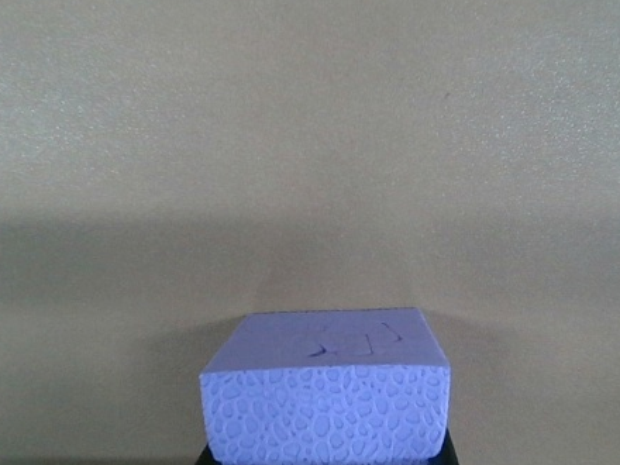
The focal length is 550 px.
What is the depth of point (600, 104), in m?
0.18
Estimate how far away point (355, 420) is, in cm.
13.6
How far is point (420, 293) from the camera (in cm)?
19.1
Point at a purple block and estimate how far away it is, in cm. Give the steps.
Location: (314, 386)
Opposite edges: (202, 392), (448, 383)
Span in pixels = √((448 − 202)² + (392 − 383)²) = 246 px
Physical span ≈ 6.0 cm
Depth = focal length × physical span ÷ span in pixels = 550 × 6.0 ÷ 246 = 13.4 cm
